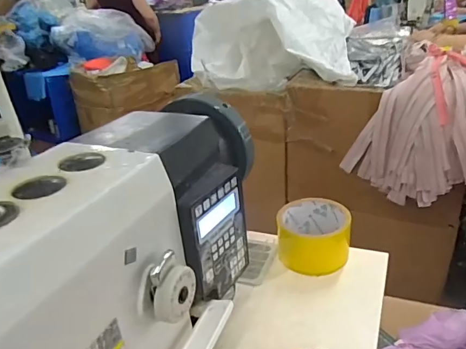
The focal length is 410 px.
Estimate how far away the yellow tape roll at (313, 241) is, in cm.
52.4
